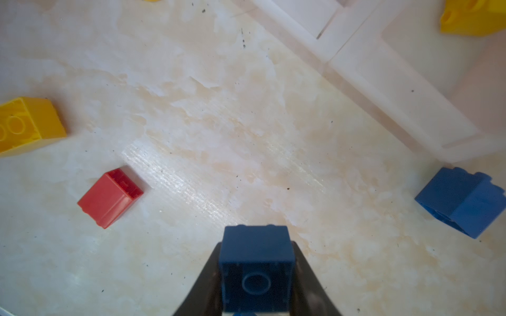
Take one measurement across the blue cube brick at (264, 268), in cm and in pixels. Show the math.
True span: about 3.1 cm
Edge pixels: (219, 268), (293, 268)
Span in the image = 293 - 219 = 74 px
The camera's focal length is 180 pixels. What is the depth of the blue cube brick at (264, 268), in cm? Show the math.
Distance from the camera = focal length * true span / span in the image = 180 * 3.1 / 74 = 7.5 cm
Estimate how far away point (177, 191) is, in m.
0.168
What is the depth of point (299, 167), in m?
0.166
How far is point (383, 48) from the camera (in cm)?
10.7
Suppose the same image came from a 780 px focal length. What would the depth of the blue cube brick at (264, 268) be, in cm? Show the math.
Distance from the camera = focal length * true span / span in the image = 780 * 3.1 / 74 = 32.7 cm
